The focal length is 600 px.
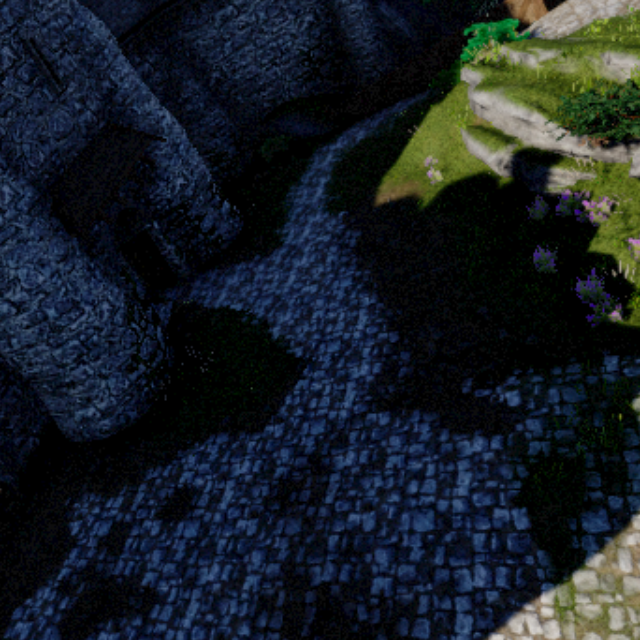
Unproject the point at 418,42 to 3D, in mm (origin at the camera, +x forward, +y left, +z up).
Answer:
(28462, -4099, 12495)

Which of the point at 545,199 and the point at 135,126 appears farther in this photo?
the point at 135,126

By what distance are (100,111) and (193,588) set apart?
15.6 metres

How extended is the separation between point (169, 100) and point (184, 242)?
8.10 m

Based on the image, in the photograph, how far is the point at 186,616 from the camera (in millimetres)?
12216

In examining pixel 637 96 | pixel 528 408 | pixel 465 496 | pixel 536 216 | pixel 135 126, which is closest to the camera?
pixel 465 496

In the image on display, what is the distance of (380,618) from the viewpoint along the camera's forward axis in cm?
1064

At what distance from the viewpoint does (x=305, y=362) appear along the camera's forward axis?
55.0 feet

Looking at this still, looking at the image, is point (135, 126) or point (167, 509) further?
point (135, 126)

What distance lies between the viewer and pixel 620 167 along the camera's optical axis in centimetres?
1633

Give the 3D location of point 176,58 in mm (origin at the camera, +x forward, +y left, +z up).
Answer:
(26678, 6656, 11818)

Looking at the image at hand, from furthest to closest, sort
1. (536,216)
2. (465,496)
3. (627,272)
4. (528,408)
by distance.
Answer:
(536,216) > (627,272) > (528,408) > (465,496)

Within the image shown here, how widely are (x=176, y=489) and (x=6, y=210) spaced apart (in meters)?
8.52

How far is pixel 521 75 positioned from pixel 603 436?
11657mm

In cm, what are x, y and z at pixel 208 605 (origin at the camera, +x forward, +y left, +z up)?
(1221, 240, -600)

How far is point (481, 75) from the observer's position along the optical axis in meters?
20.2

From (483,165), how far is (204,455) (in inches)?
500

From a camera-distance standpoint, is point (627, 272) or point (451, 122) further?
point (451, 122)

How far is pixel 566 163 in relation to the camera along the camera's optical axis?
1729 centimetres

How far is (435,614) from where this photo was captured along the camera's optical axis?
1037 cm

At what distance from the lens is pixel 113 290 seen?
17489 millimetres

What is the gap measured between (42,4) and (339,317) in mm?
13552

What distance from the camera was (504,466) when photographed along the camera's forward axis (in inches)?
473
